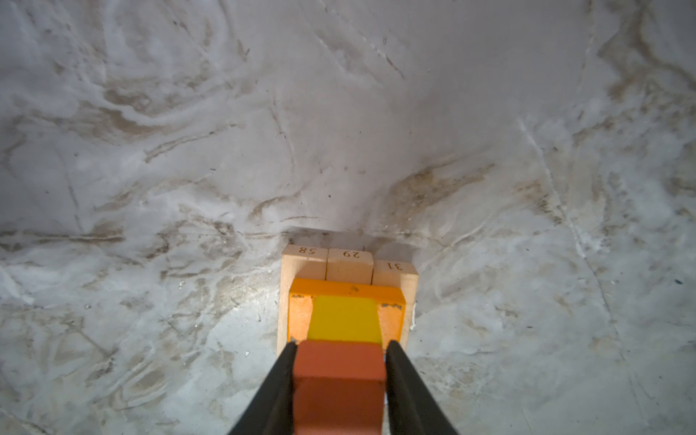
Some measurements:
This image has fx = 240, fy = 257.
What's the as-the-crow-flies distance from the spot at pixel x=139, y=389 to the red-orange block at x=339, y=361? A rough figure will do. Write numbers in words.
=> Eighteen centimetres.
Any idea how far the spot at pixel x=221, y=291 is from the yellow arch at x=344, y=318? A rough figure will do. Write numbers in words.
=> Nine centimetres.
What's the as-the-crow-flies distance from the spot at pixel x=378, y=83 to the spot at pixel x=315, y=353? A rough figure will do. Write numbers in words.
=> Twelve centimetres.
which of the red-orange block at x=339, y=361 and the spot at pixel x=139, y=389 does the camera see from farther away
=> The spot at pixel x=139, y=389.
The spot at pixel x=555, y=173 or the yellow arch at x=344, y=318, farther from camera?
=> The spot at pixel x=555, y=173.
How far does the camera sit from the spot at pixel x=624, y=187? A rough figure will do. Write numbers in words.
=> Thirteen centimetres.
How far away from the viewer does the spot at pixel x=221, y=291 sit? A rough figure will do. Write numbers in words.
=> Fifteen centimetres.
